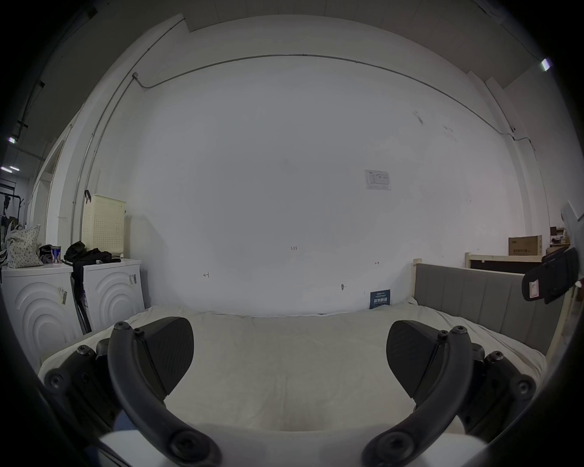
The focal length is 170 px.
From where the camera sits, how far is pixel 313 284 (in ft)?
3.788

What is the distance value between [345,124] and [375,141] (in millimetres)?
287

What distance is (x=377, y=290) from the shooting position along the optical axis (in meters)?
1.156

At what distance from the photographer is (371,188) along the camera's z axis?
1.202 meters

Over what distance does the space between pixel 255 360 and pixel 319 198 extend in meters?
1.042

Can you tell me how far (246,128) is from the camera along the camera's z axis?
1.221 metres

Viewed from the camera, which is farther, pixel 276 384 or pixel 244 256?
pixel 244 256

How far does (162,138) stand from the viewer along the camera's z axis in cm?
121.5

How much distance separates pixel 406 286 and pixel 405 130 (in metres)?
1.435

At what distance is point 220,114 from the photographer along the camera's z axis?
1230mm

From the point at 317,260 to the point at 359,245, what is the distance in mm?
322

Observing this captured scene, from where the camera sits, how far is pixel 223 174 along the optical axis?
1.196m

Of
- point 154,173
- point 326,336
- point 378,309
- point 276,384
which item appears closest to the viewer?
point 276,384

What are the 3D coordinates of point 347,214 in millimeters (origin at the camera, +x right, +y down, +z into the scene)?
(389, -140, 1187)

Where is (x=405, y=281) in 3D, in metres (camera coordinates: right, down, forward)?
(0.898, 0.372, 1.160)

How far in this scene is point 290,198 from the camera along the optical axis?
3.902ft

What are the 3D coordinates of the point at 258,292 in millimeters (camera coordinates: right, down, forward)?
(-236, 405, 1146)

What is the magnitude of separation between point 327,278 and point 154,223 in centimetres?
146.3

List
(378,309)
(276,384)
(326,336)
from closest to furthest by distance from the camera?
(276,384)
(326,336)
(378,309)

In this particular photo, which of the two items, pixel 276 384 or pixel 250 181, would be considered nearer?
pixel 276 384

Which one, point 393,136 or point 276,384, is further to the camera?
point 393,136

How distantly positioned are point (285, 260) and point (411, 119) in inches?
74.37

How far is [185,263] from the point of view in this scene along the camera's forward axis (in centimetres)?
115.3
